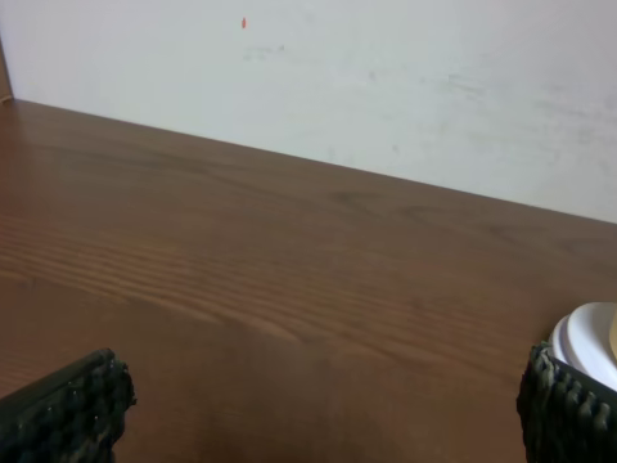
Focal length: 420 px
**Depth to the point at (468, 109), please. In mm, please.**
roughly 542 mm

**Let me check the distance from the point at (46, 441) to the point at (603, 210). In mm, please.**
roughly 696 mm

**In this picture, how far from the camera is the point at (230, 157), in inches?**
roughly 22.7 in

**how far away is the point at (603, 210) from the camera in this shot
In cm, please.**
roughly 58.0 cm

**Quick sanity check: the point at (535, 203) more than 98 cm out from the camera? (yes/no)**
no

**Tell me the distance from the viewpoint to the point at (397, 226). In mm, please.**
roughly 484 mm

